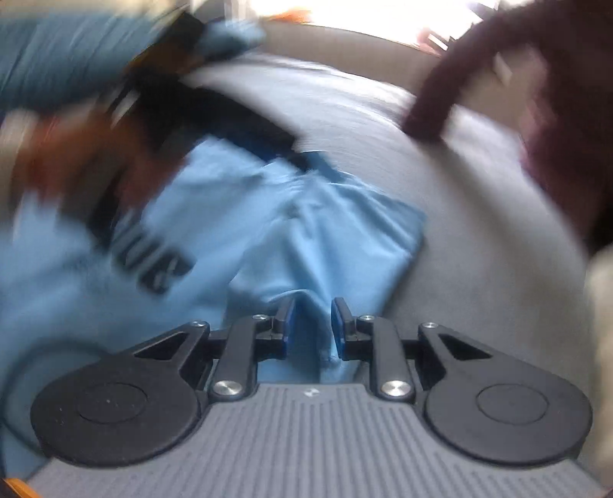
At what distance from the camera does the spot at (422, 244) appear?
Answer: approximately 24.7 centimeters
The spot at (437, 271) vs the spot at (233, 118), which is nearer the lens?
Answer: the spot at (233, 118)
Which is the closer of the two, the spot at (540, 363) or the spot at (101, 328)?
Answer: the spot at (101, 328)
Say how far the spot at (233, 118) is from the spot at (437, 271).
Answer: approximately 19.5 centimeters
Report the depth value at the spot at (346, 272).
Answer: approximately 17.5 centimeters
Is the spot at (530, 346) more distant from the camera than 30 centimeters?
Answer: nope
